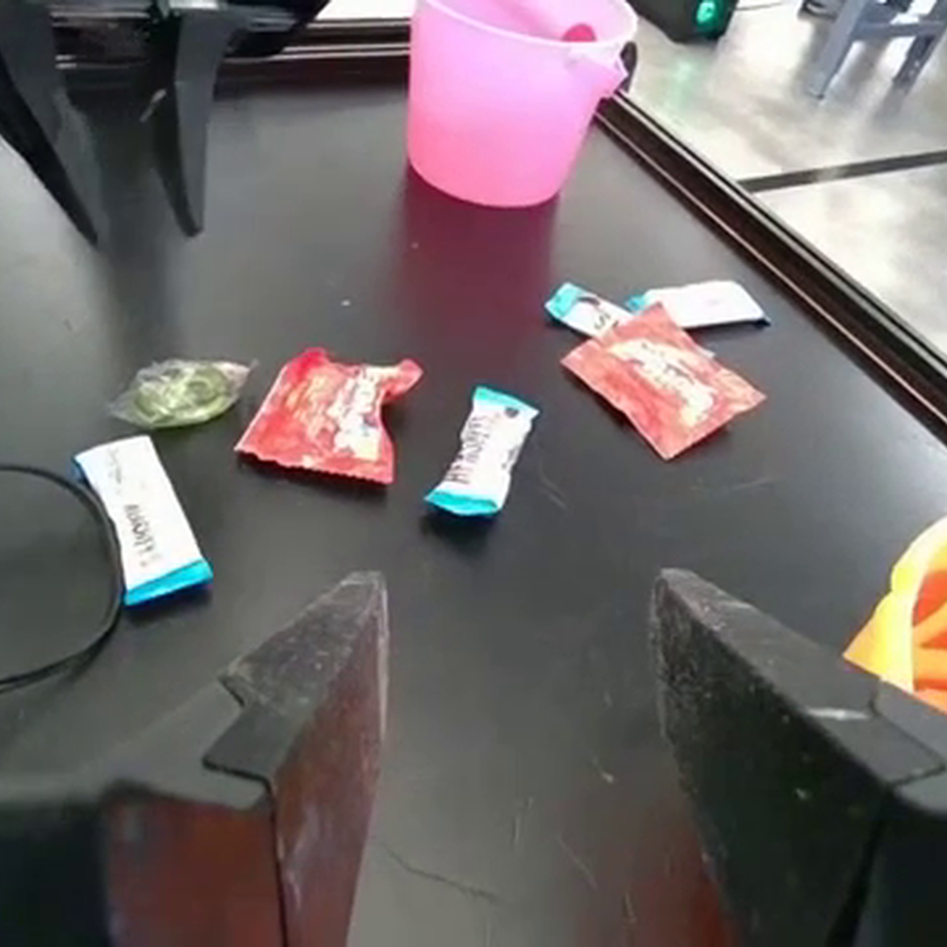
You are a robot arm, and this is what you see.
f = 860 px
<question>Relative to the gripper, how far over to the left or right is the red crinkly candy packet at (314, 432)? (in cm) Leave out the unit. Positive means right.</question>
<answer>-7.0</answer>
<question>How far is the red crinkly candy packet at (314, 432) from where the picture was taken? (in cm) Leave out the unit.</question>
<answer>39.3</answer>
